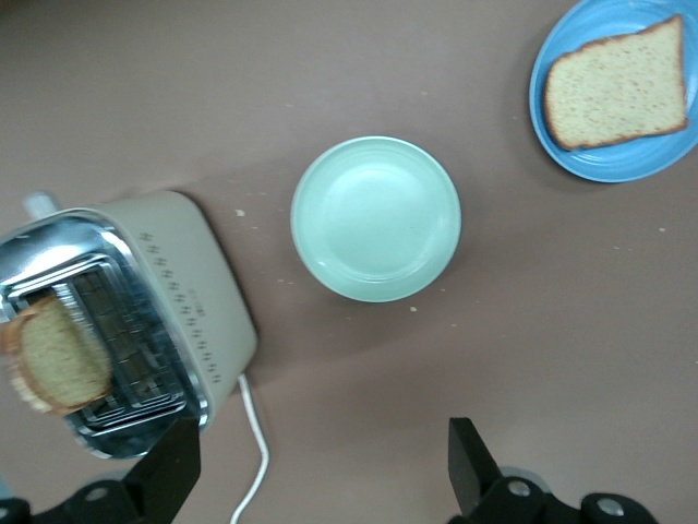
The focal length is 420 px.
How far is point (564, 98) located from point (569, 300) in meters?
0.24

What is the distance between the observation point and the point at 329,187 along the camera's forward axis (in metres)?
0.51

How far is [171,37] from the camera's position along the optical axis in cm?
48.1

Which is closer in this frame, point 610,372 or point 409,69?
point 409,69

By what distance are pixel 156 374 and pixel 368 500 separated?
16.23 inches

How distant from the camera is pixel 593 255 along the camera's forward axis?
51.8 centimetres

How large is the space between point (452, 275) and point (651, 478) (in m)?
0.43

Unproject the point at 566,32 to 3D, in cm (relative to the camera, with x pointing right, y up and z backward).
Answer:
(22.5, 24.7, -44.1)

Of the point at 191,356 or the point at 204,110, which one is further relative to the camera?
the point at 204,110

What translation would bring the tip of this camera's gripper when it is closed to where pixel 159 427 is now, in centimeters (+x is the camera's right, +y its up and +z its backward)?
(-18.0, -9.6, -25.0)

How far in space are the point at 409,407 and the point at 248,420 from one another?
237mm

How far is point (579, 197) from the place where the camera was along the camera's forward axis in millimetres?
499

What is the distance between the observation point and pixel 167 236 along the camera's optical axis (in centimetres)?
43.2

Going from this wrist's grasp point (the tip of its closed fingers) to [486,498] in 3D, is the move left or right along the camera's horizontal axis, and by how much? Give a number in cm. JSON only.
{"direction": "right", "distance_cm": 4.3}

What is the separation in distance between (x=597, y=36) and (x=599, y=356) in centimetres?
38.5

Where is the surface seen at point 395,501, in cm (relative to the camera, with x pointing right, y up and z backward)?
(6.6, -36.1, -64.7)

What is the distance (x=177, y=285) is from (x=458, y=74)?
37.9cm

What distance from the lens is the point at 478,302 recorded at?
54.6 centimetres

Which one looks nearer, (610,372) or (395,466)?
(610,372)

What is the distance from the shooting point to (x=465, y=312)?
551mm

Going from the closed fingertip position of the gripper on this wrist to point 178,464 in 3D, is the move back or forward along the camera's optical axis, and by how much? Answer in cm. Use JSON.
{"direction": "back", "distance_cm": 3.2}

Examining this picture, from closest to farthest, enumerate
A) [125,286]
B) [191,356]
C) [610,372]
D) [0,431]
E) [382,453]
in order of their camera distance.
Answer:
[125,286] → [191,356] → [610,372] → [382,453] → [0,431]

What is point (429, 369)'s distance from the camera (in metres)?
0.58

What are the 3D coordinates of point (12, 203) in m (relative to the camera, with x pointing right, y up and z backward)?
(-0.447, 0.083, -0.550)

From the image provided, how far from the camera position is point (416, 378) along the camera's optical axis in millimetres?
583

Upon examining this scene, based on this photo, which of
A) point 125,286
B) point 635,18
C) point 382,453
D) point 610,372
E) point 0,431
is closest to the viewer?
point 125,286

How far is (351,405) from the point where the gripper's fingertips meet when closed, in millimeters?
459
